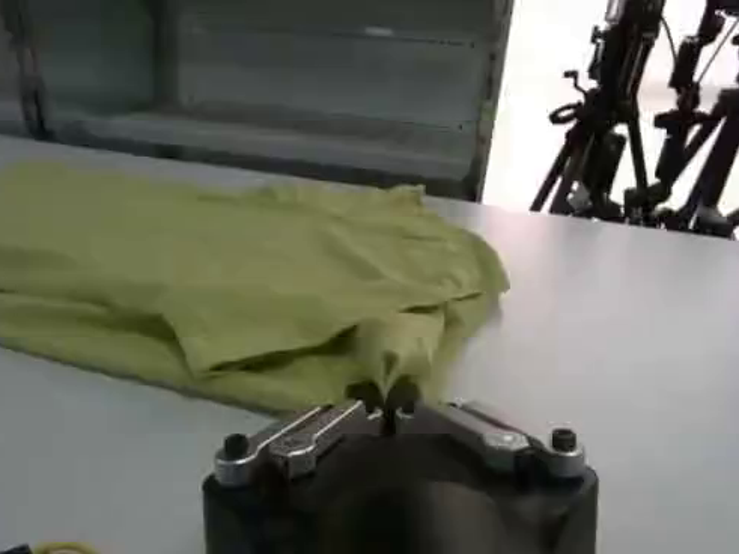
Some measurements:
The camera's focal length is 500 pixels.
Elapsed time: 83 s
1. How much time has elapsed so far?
83 seconds
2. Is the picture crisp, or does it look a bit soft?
Slightly soft and blurry
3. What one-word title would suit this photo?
Gripping
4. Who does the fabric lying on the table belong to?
The photo doesn't show who owns it.
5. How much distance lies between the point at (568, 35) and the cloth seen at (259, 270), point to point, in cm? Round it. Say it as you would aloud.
one hundred twenty-one centimetres
